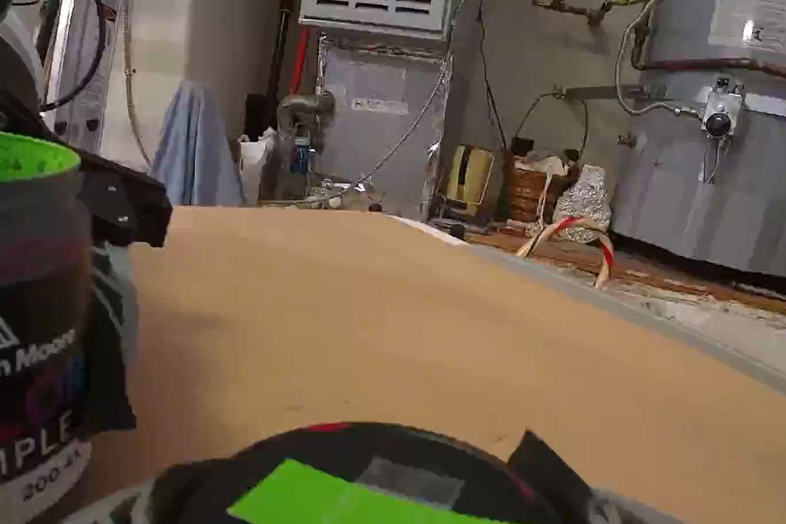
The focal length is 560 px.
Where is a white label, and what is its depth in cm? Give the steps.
Pixel: (358, 106)
Endpoints: (350, 103), (410, 109)
Apparent span = √((410 − 350)² + (109 − 103)²) = 60 px
Physical span ≈ 16.4 cm
Distance from the camera = focal length × physical span ÷ apparent span = 560 × 16.4 ÷ 60 = 153.1 cm
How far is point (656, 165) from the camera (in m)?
1.412
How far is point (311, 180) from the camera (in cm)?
158.5
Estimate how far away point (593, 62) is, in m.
1.782
